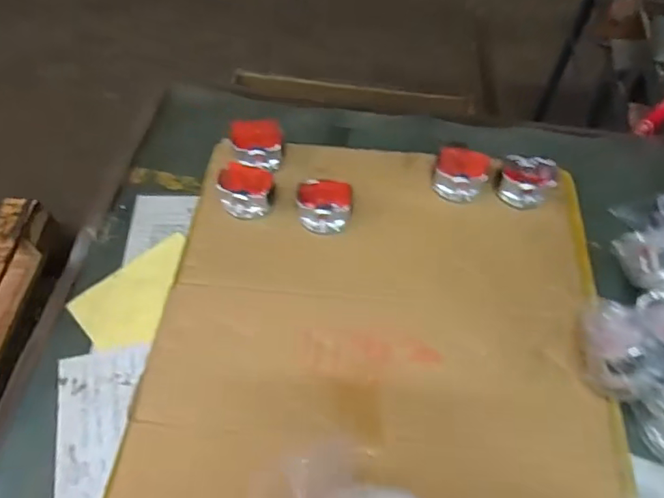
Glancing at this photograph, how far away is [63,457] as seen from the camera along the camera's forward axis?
1.697 feet

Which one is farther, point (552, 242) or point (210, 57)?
point (210, 57)

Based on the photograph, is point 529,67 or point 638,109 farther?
point 529,67

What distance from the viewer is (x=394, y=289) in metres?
0.635

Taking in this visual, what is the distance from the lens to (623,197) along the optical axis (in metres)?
0.710

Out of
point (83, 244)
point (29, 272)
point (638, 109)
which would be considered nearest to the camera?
point (83, 244)

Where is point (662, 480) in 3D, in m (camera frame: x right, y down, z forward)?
(0.325, 0.228, 0.506)

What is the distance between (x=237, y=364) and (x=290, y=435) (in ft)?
0.318

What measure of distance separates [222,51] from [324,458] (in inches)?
78.50

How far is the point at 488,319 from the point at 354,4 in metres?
1.807

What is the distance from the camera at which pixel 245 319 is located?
1.937ft

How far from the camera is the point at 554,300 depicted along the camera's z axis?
594 millimetres

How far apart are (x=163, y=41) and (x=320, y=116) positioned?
1.585 meters

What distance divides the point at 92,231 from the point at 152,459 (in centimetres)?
29.7

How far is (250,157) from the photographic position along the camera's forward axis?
0.694 metres

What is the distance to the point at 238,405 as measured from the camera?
1.752 feet

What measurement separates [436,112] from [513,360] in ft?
2.451

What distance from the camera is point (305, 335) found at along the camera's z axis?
1.913 feet

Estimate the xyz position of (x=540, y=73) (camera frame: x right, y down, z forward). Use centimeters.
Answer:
(81.1, -68.1, 200.0)

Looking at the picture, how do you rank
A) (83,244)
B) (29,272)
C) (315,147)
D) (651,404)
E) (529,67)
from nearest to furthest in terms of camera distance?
1. (651,404)
2. (83,244)
3. (315,147)
4. (29,272)
5. (529,67)

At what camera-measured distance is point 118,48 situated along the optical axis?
2.042m

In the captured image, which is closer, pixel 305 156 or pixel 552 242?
pixel 552 242

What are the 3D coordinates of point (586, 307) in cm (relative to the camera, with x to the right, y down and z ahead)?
(28.8, 6.6, 58.3)
